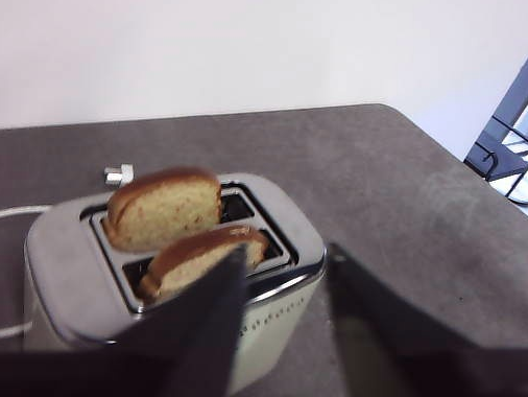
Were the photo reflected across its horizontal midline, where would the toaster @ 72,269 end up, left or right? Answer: Left.
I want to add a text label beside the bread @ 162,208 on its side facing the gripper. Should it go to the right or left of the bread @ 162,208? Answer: Right.
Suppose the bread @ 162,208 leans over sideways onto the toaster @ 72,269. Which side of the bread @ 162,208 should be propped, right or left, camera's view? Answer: Left.
